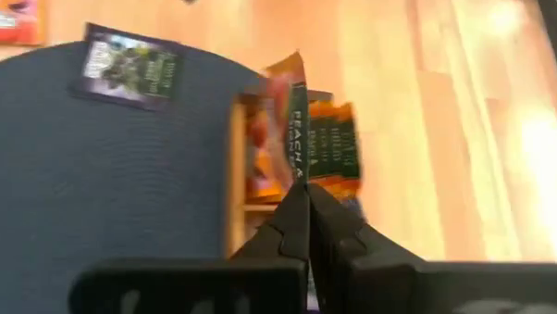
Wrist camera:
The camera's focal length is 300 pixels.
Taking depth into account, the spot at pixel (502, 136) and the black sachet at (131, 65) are 40.2 cm apart.
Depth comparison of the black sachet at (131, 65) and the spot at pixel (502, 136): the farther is the spot at pixel (502, 136).
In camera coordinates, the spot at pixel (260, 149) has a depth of 21.2 cm.
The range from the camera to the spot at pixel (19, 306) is 18.5 cm.
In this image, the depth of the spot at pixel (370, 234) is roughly 7.0 cm.
